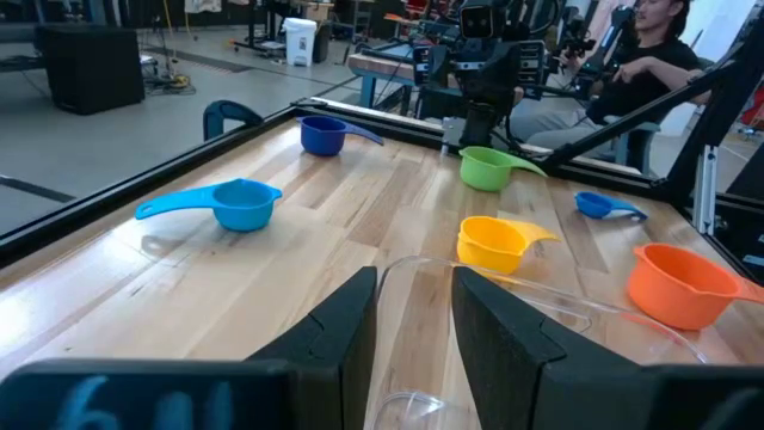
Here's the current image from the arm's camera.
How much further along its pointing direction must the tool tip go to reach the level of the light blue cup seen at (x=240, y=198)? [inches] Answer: 12.3 in.
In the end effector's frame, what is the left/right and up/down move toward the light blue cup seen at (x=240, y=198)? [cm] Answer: Move 17.0 cm to the left and 7.0 cm down.
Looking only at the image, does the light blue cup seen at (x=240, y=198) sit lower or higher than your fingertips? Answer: In the image, the light blue cup seen at (x=240, y=198) appears higher than the fingertips.
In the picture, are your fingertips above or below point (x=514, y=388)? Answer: The fingertips appear above point (x=514, y=388) in the picture.
